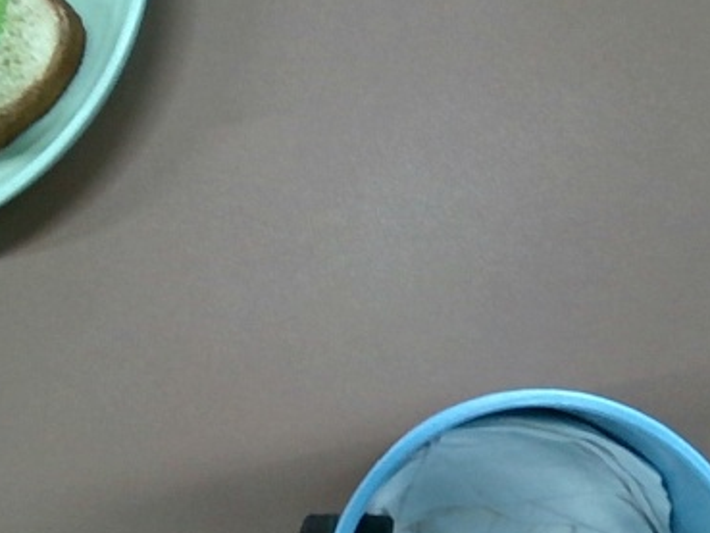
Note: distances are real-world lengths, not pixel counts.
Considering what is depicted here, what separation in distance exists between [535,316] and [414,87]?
84 mm

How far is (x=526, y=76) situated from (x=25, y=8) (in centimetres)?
16.0

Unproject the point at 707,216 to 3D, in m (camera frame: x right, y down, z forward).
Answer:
(0.112, -0.016, 0.232)

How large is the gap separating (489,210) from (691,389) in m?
0.085

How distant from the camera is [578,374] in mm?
231

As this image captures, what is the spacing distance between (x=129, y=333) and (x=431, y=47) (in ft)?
0.446

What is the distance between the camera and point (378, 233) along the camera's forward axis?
241mm

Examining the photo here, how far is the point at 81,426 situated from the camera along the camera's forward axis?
0.244 meters

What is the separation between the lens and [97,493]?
0.794 feet

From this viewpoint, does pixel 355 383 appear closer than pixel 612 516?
No

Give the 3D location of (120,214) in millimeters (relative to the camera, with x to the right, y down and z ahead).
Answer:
(-77, -17, 249)

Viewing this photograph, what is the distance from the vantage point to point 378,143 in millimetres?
243

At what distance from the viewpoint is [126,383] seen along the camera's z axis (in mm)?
244

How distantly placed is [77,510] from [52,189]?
0.345 ft

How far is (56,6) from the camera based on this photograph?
0.787 feet

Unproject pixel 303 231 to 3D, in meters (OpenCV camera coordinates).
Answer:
(-0.017, -0.011, 0.243)

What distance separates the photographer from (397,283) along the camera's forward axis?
0.784 feet

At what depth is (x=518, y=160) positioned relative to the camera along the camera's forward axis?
0.239m

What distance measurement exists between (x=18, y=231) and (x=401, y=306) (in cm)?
12.9
